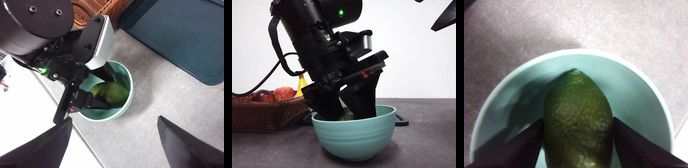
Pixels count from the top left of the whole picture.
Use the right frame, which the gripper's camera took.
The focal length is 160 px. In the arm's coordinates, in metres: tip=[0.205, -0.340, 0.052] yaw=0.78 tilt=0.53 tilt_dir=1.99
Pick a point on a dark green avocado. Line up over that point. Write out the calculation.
Dark green avocado: at (578, 119)
Spot straight below the gripper: (579, 122)
Error right in the picture ≈ -0.008 m
Error up in the picture ≈ 0.005 m
Picture right, in the arm's axes = (cos(yaw), sin(yaw)) = (cos(0.78), sin(0.78)) = (0.711, 0.703)
Picture up, in the arm's axes = (-sin(yaw), cos(yaw)) = (-0.703, 0.711)
Move = error right × picture right + error up × picture up = -0.008 × (0.711, 0.703) + 0.005 × (-0.703, 0.711) = (-0.009, -0.002) m
Goal = tip + move = (0.205, -0.340) + (-0.009, -0.002) = (0.196, -0.342) m
Length of the move = √((-0.009)² + (-0.002)²) = 0.009 m
Lined up before the move (within 0.02 m)? 0.009 < 0.02, so yes
